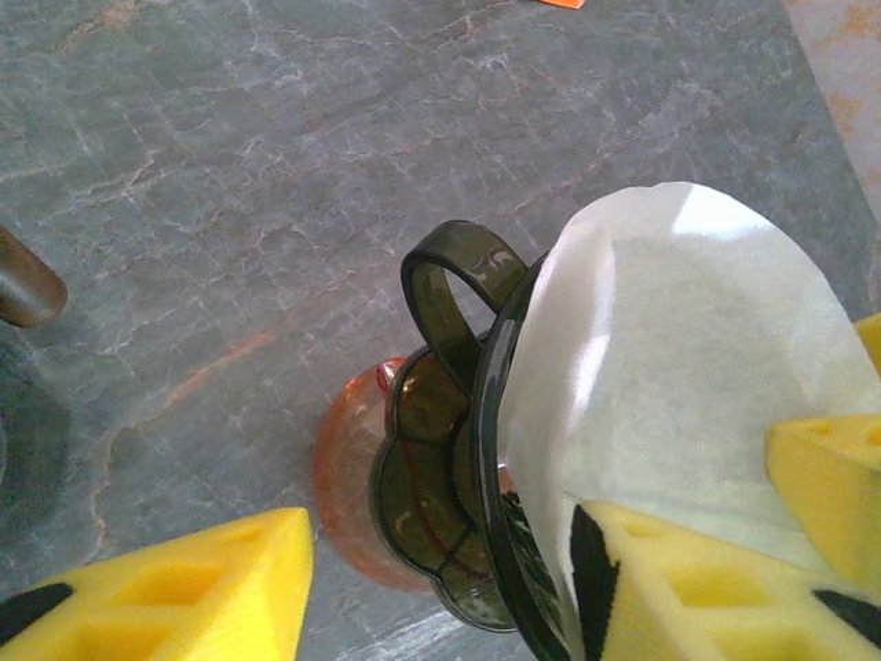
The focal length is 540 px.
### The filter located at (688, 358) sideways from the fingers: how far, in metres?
0.061 metres to the right

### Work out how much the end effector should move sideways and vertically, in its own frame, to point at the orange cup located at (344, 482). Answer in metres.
0.042 metres to the left, then 0.092 metres down

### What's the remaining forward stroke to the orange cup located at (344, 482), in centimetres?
11.7 centimetres

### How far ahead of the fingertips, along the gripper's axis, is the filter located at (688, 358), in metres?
0.048 metres

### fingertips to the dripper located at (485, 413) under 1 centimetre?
No

